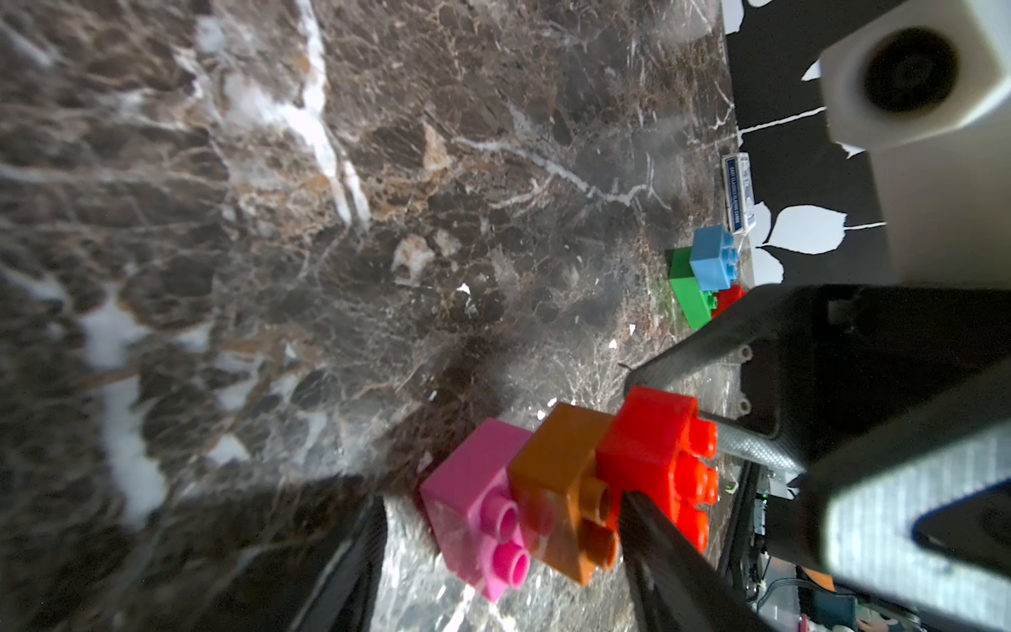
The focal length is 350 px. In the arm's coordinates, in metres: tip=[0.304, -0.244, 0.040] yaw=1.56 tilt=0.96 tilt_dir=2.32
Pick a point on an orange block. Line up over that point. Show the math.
Orange block: at (568, 487)
Going straight down, the gripper lands at: (496, 506)
Gap right in the picture ≈ 0.007 m
Gap up in the picture ≈ 0.007 m
Picture right, in the arm's axes = (cos(yaw), sin(yaw)) = (cos(1.56), sin(1.56)) = (0.011, 1.000)
Picture up, in the arm's axes = (-sin(yaw), cos(yaw)) = (-1.000, 0.011)
Move = gap right × picture right + gap up × picture up = 0.007 × (0.011, 1.000) + 0.007 × (-1.000, 0.011) = (-0.007, 0.007) m
New position = tip + move = (0.304, -0.244) + (-0.007, 0.007) = (0.297, -0.237) m
Length of the move = √((-0.007)² + 0.007²) = 0.010 m
Lined up before moving (within 0.02 m)? 0.010 < 0.02, so yes
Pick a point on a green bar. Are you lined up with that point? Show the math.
Green bar: at (686, 290)
Going straight down, the gripper lands at: (496, 506)
Gap right in the picture ≈ 0.234 m
Gap up in the picture ≈ 0.086 m
Picture right, in the arm's axes = (cos(yaw), sin(yaw)) = (cos(1.56), sin(1.56)) = (0.011, 1.000)
Picture up, in the arm's axes = (-sin(yaw), cos(yaw)) = (-1.000, 0.011)
Move = gap right × picture right + gap up × picture up = 0.234 × (0.011, 1.000) + 0.086 × (-1.000, 0.011) = (-0.083, 0.235) m
New position = tip + move = (0.304, -0.244) + (-0.083, 0.235) = (0.221, -0.009) m
Length of the move = √((-0.083)² + 0.235²) = 0.249 m
Lined up (within 0.02 m)? 0.249 ≥ 0.02, so no
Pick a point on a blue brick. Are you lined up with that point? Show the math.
Blue brick: at (711, 256)
Going straight down, the gripper lands at: (496, 506)
Gap right in the picture ≈ 0.209 m
Gap up in the picture ≈ 0.103 m
Picture right, in the arm's axes = (cos(yaw), sin(yaw)) = (cos(1.56), sin(1.56)) = (0.011, 1.000)
Picture up, in the arm's axes = (-sin(yaw), cos(yaw)) = (-1.000, 0.011)
Move = gap right × picture right + gap up × picture up = 0.209 × (0.011, 1.000) + 0.103 × (-1.000, 0.011) = (-0.101, 0.210) m
New position = tip + move = (0.304, -0.244) + (-0.101, 0.210) = (0.203, -0.034) m
Length of the move = √((-0.101)² + 0.210²) = 0.233 m
Lined up (within 0.02 m)? 0.233 ≥ 0.02, so no
